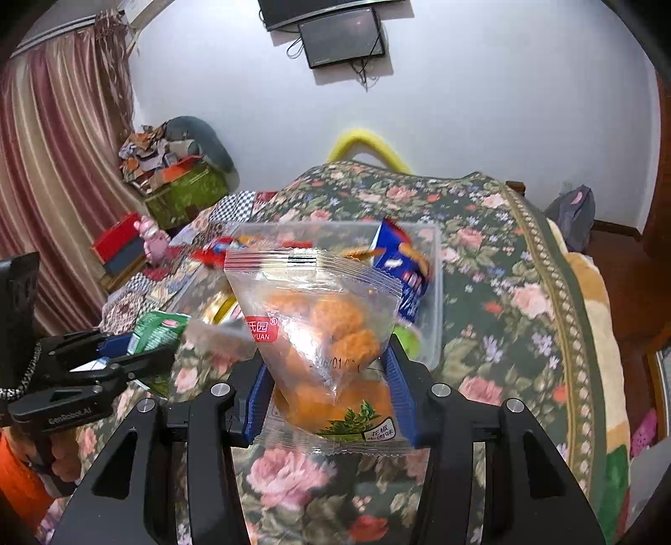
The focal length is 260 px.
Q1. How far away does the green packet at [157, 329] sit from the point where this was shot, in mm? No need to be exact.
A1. Approximately 160 mm.

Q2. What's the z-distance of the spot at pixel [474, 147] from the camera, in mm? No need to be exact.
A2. I'd estimate 1079 mm.

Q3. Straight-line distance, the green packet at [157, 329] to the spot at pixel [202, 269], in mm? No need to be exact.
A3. I'd say 123 mm.

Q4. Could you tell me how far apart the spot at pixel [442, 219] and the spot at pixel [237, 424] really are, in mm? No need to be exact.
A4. The distance is about 459 mm.

